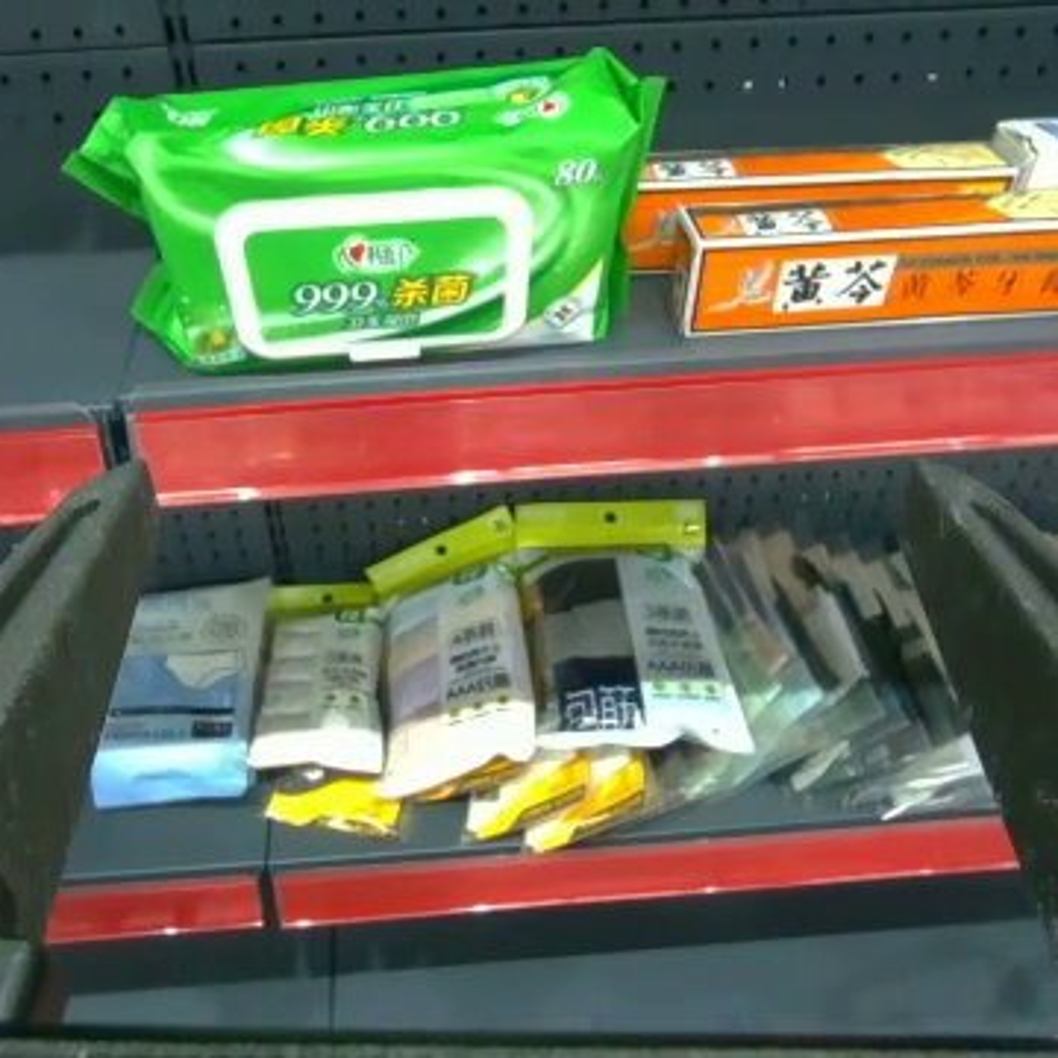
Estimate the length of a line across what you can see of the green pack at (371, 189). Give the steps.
Real size ~ 10.5 cm
Opposite edges: (361, 80), (388, 358)
Apparent size = sqrt((388 - 361)**2 + (358 - 80)**2) = 279 px
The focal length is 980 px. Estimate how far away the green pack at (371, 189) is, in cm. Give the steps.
Depth = focal length * real size / apparent size = 980 * 10.5 / 279 = 36.9 cm
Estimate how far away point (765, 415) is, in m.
0.41
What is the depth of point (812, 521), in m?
0.86
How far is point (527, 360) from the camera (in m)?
0.40
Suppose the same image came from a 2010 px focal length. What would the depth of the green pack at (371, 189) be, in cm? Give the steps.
Depth = focal length * real size / apparent size = 2010 * 10.5 / 279 = 75.6 cm
